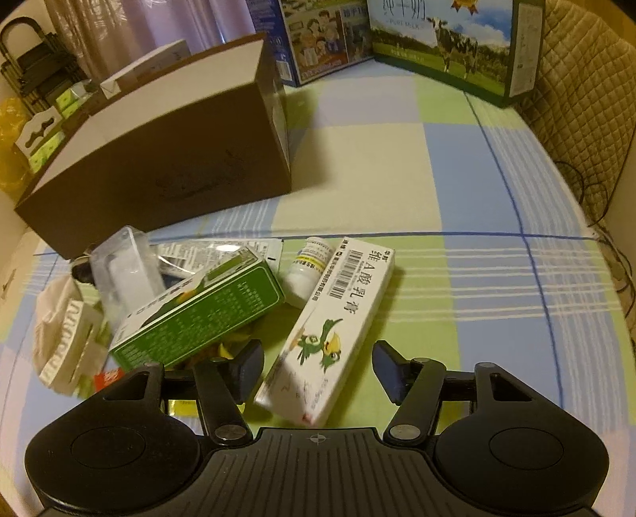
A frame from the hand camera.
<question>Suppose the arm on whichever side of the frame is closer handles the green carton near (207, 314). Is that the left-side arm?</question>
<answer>Yes</answer>
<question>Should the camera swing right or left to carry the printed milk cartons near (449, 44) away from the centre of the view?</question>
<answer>Left</answer>
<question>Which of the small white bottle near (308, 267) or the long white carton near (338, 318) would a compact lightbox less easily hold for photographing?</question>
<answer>The long white carton</answer>
